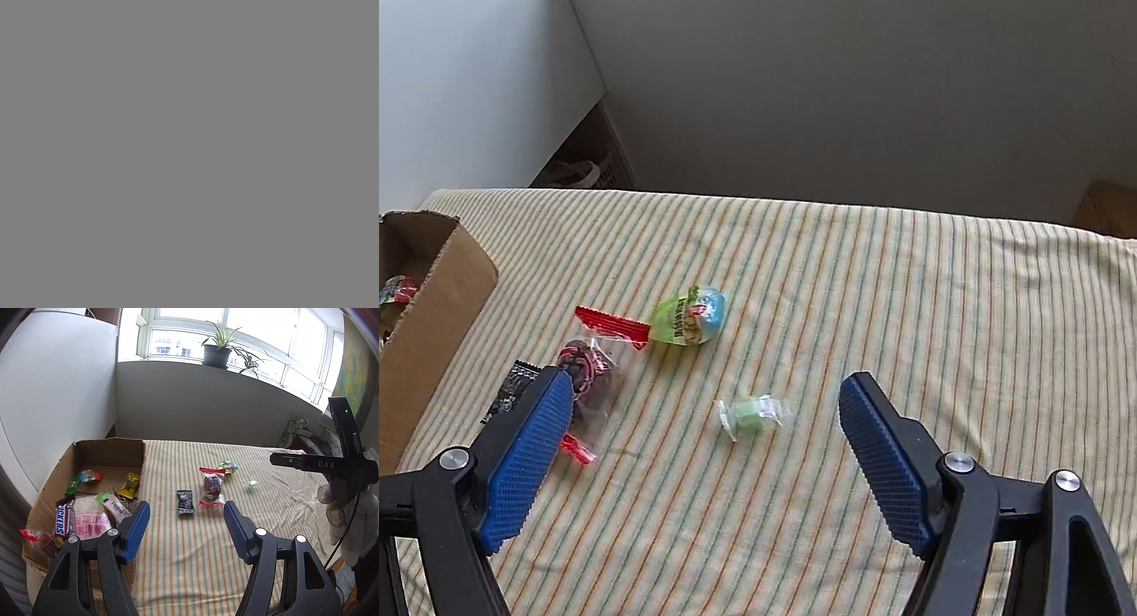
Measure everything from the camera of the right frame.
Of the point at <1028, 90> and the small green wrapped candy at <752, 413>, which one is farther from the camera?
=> The point at <1028, 90> is the more distant one.
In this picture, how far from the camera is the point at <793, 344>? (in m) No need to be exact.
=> The point at <793, 344> sits about 0.24 metres away.
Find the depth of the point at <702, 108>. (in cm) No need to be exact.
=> Depth: 70 centimetres.
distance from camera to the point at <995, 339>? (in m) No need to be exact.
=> Somewhere near 0.22 metres.
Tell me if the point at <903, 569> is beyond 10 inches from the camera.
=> nope
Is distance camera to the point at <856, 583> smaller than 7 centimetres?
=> nope
